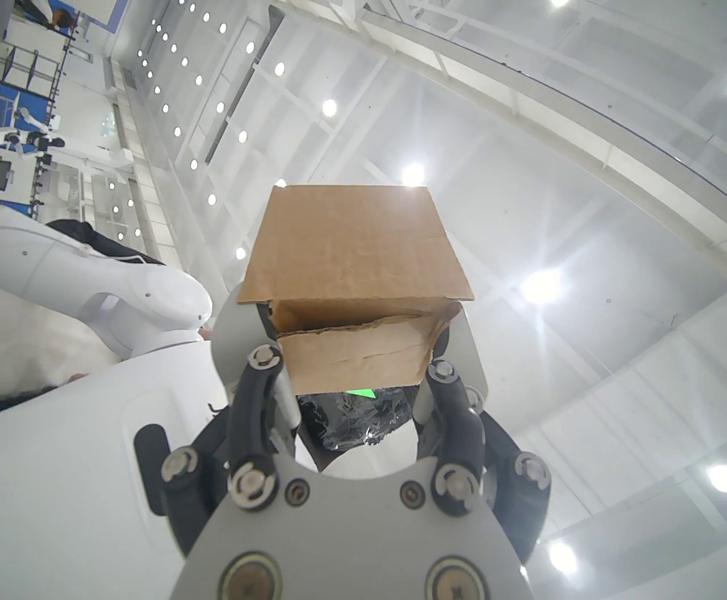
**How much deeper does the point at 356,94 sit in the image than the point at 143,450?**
approx. 20 feet

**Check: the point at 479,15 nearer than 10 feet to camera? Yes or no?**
no

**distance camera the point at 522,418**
approx. 18 feet

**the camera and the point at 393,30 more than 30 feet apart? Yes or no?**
no

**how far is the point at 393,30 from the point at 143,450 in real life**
approx. 26 feet

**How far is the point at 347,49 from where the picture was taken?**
approx. 21 feet

